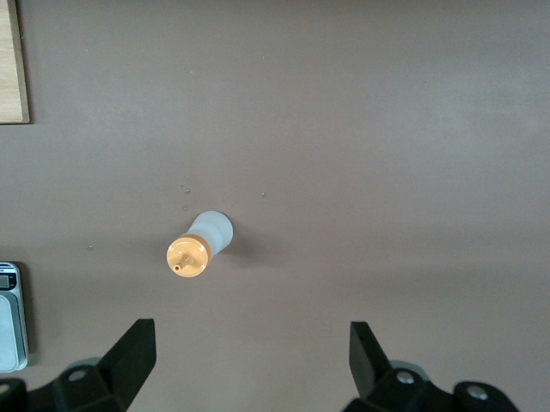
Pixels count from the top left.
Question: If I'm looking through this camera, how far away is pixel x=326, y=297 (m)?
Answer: 0.592 meters, roughly.

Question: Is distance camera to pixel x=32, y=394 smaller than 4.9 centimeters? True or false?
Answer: false

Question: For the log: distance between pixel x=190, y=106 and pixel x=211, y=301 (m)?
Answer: ~0.342 meters

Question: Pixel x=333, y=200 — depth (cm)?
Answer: It's 56.6 centimeters away.

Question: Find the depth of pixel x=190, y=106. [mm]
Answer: Approximately 550 millimeters.

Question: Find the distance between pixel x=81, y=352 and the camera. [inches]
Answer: That's 24.4 inches.

